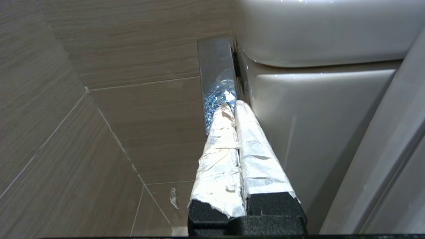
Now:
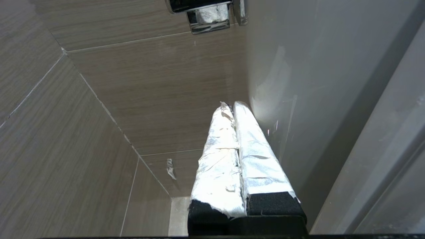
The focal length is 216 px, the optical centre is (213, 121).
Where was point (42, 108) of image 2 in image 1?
[65, 142]
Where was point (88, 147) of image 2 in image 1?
[99, 176]
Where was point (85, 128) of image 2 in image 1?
[98, 159]
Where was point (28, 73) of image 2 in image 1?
[57, 111]
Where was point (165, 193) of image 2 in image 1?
[166, 222]
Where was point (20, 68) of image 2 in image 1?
[51, 107]
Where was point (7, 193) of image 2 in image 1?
[30, 221]
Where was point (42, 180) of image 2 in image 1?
[59, 208]
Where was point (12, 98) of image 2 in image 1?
[43, 134]
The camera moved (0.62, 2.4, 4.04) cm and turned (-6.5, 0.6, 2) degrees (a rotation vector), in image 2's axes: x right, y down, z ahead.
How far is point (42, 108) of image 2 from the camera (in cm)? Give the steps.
In image 1: (65, 142)
Lens distortion: small
Corrected for the turn = (65, 142) rotated by (6.5, -0.6, -2) degrees = (63, 123)
Shift in x = 63 - 42 = 21 px
Pixels from centre = 63 - 213 = -150 px
Depth = (focal length · move right - pixels from centre · move ahead) / shift = (216 · 0.62 - (-150) · 4.04) / 21 = (133.92 - (-606)) / 21 = 739.92 / 21 = 35.2 cm
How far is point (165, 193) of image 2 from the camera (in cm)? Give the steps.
In image 1: (166, 222)
Lens distortion: small
Corrected for the turn = (166, 222) rotated by (6.5, -0.6, -2) degrees = (169, 195)
Shift in x = 169 - 165 = 4 px, too small to triangulate
Depth by eye ≈ 77.7 cm
